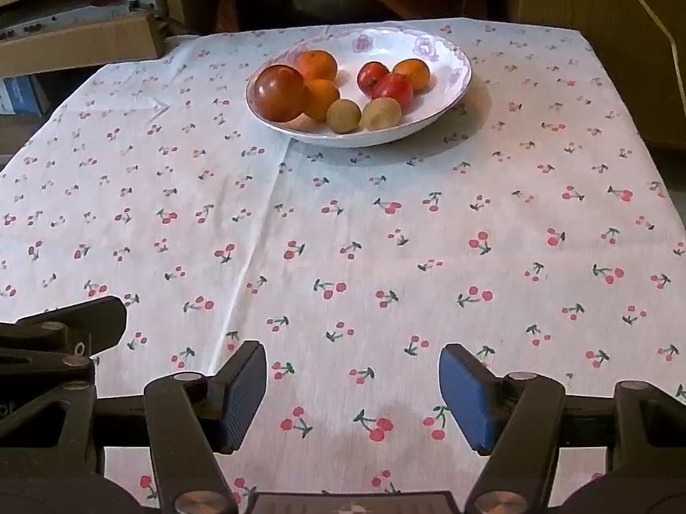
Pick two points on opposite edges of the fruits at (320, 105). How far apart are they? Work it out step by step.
Physical span ≈ 3.4 cm
Edges: (320, 123), (322, 79)
Apparent span = sqrt((322 - 320)^2 + (123 - 79)^2) = 44 px
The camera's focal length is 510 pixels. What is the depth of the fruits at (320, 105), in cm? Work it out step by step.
Distance = focal length * physical span / apparent span = 510 * 3.4 / 44 = 39.4 cm
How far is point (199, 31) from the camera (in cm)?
59.1
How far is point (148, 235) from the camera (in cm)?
33.6
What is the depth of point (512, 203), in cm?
31.8
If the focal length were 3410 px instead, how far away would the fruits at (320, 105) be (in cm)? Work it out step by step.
Distance = focal length * physical span / apparent span = 3410 * 3.4 / 44 = 263.5 cm
